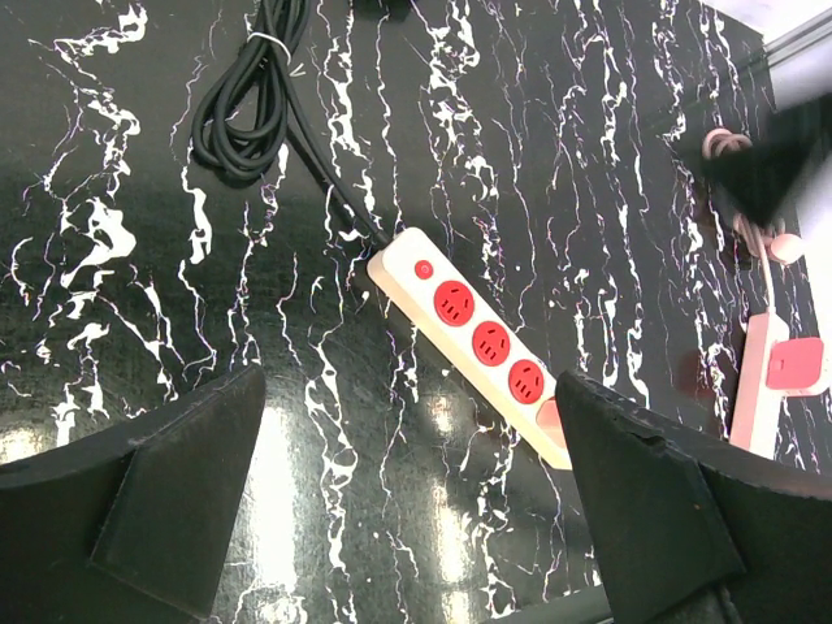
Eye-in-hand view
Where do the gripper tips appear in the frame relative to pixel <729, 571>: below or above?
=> above
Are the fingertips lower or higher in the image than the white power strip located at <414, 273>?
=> lower
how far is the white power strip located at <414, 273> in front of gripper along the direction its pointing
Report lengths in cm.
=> 18.9
